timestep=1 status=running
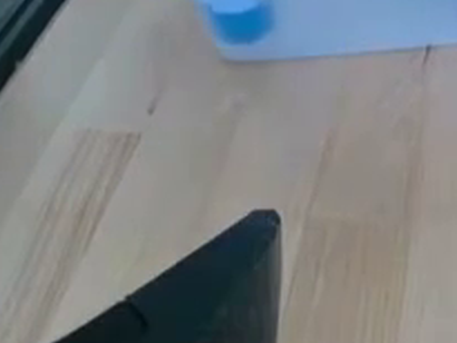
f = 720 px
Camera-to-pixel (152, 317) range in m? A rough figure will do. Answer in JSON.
{"estimate_m": 0.08}
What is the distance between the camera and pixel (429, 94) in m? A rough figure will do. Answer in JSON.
{"estimate_m": 0.36}
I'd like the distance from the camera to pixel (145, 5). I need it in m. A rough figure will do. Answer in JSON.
{"estimate_m": 0.45}
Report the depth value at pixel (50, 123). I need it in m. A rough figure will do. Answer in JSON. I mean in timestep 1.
{"estimate_m": 0.40}
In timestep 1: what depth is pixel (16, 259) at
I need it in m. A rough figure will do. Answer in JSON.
{"estimate_m": 0.34}
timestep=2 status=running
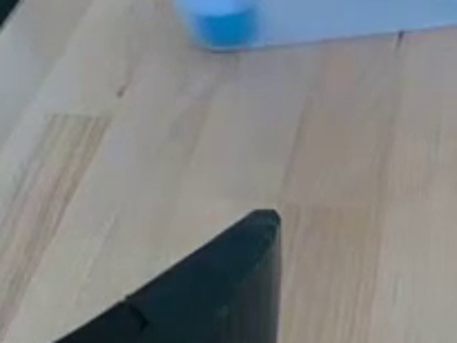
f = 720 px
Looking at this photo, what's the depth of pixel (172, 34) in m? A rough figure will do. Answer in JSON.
{"estimate_m": 0.41}
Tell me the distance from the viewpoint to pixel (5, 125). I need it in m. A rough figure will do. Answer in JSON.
{"estimate_m": 0.38}
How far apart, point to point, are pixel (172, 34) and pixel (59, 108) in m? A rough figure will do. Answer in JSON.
{"estimate_m": 0.07}
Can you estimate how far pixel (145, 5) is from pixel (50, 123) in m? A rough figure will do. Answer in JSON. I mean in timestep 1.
{"estimate_m": 0.10}
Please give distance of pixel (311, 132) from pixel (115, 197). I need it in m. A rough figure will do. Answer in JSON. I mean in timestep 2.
{"estimate_m": 0.09}
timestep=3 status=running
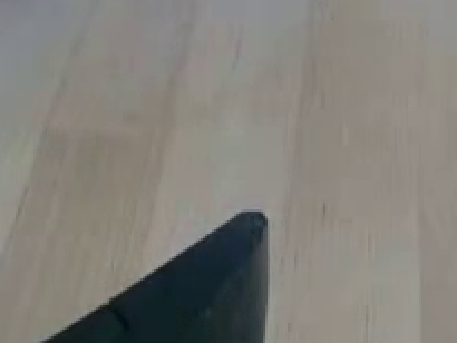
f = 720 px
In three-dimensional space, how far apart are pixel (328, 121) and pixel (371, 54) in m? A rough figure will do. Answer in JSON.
{"estimate_m": 0.04}
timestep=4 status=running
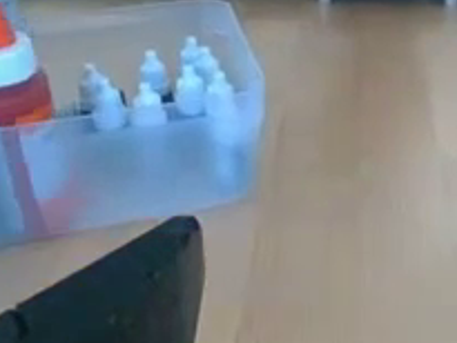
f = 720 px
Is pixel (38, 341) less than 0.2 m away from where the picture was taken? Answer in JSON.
{"estimate": true}
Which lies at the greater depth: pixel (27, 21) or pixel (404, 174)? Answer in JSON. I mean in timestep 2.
{"estimate": "pixel (27, 21)"}
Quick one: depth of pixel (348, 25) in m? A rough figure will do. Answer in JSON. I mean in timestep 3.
{"estimate_m": 0.30}
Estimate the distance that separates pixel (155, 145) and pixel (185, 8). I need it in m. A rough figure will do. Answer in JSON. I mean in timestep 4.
{"estimate_m": 0.12}
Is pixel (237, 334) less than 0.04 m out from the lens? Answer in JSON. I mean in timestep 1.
{"estimate": false}
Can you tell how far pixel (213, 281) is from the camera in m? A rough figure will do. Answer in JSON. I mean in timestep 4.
{"estimate_m": 0.33}
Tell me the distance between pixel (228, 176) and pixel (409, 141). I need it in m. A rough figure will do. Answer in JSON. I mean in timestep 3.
{"estimate_m": 0.07}
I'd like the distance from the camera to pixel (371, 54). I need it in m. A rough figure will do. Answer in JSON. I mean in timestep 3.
{"estimate_m": 0.29}
